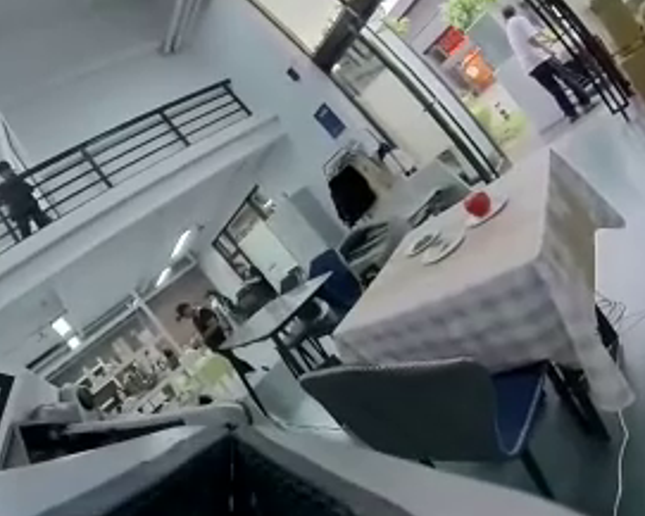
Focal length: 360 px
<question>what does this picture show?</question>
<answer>a tilted shot of a large room with a cloth-covered table holding plates and a red object, with chairs and a few people around.</answer>
<question>What distance separates the surface at (65,400) from the camera (centimeters)? Round it. Say it as you would aloud.</question>
<answer>Nineteen centimetres</answer>
<question>the depth at the chair at pixel (424,410) (centimeters)? Round it. Say it as you would aloud.</question>
<answer>Seventy-three centimetres</answer>
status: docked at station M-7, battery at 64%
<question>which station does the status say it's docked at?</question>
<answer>station M-7</answer>
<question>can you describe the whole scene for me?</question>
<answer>it's a tilted view of a bright, white-walled indoor space with a table covered in a checkered cloth, a few chairs and a clothes rack. there's a railed balcony on the upper left, and a cluttered work area further back. a few people are around, including one near the open doorway on the right.</answer>
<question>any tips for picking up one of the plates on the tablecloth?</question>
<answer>grip it gently by the rim and keep it level so it doesn't slip or chip.</answer>
